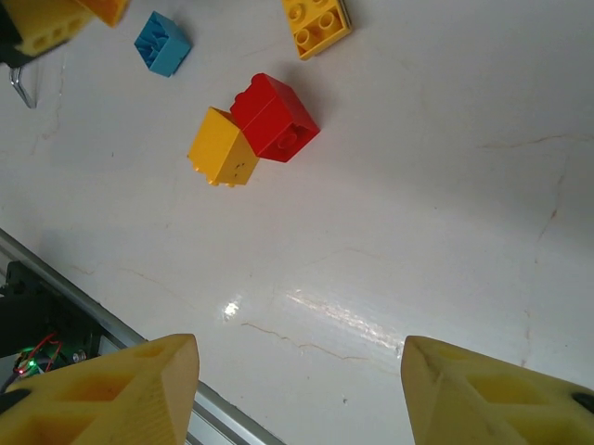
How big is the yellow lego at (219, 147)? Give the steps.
True span ≈ 4.2 cm
Edge pixels: (196, 137), (255, 164)
Apparent span = √((255 - 196)² + (164 - 137)²) = 65 px
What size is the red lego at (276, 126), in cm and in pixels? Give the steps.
True span ≈ 4.9 cm
Edge pixels: (249, 85), (295, 153)
Apparent span = √((295 - 249)² + (153 - 85)²) = 82 px
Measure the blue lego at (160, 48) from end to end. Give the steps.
True span ≈ 4.0 cm
Edge pixels: (148, 69), (175, 24)
Apparent span = √((175 - 148)² + (69 - 24)²) = 52 px
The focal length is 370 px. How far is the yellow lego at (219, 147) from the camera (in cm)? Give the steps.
Depth = focal length · true span / apparent span = 370 · 4.2 / 65 = 23.9 cm
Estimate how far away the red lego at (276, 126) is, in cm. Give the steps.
Depth = focal length · true span / apparent span = 370 · 4.9 / 82 = 22.1 cm
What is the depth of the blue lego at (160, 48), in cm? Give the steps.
Depth = focal length · true span / apparent span = 370 · 4.0 / 52 = 28.5 cm
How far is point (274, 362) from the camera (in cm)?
25.0
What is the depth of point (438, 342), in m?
0.09
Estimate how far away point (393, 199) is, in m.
0.20
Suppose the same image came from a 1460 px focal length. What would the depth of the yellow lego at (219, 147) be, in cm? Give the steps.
Depth = focal length · true span / apparent span = 1460 · 4.2 / 65 = 94.3 cm
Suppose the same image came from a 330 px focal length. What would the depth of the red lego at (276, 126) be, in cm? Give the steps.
Depth = focal length · true span / apparent span = 330 · 4.9 / 82 = 19.7 cm
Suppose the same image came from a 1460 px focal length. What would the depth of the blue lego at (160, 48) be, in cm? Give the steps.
Depth = focal length · true span / apparent span = 1460 · 4.0 / 52 = 112.3 cm
